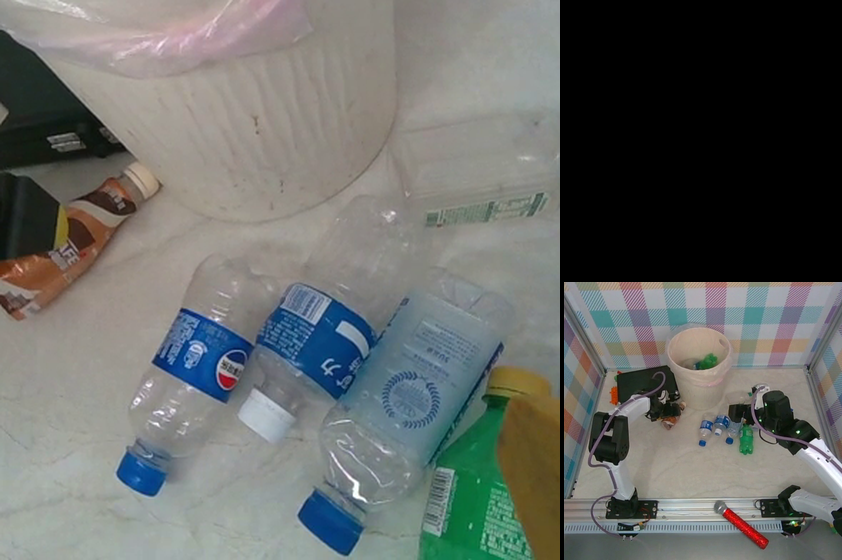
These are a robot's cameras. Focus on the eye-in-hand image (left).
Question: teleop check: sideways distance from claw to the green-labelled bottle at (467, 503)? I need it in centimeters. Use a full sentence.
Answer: In the left-right direction, the green-labelled bottle at (467, 503) is displaced from the claw by 11.8 centimeters to the right.

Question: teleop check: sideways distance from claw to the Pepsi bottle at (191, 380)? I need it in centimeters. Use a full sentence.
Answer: In the left-right direction, the Pepsi bottle at (191, 380) is displaced from the claw by 1.5 centimeters to the left.

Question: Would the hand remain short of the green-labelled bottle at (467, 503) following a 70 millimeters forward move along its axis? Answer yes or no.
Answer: Yes.

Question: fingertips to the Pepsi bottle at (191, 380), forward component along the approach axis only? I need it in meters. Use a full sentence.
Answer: Along the tool axis, the Pepsi bottle at (191, 380) sits beyond the tool tip by 0.198 meters.

